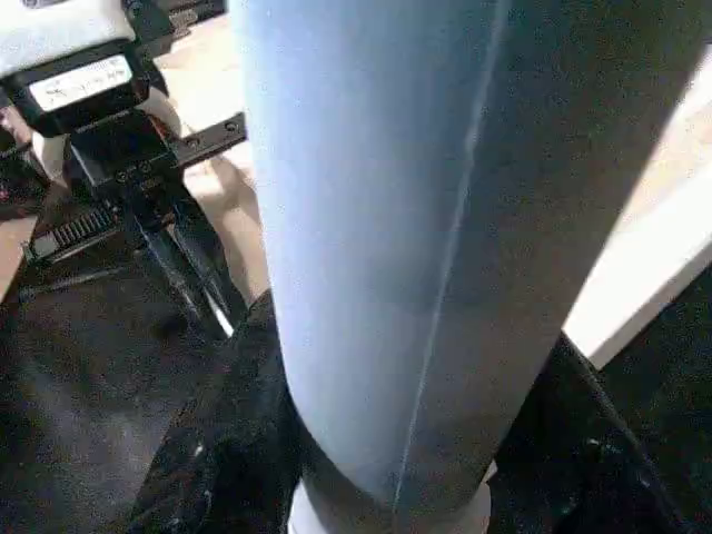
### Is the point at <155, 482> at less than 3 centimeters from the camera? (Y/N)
N

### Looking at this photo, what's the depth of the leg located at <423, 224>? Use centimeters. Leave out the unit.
4.3

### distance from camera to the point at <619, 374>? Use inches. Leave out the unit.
6.6

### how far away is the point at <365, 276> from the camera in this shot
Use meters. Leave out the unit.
0.048

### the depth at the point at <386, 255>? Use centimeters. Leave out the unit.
4.6

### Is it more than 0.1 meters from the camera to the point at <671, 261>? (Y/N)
Y

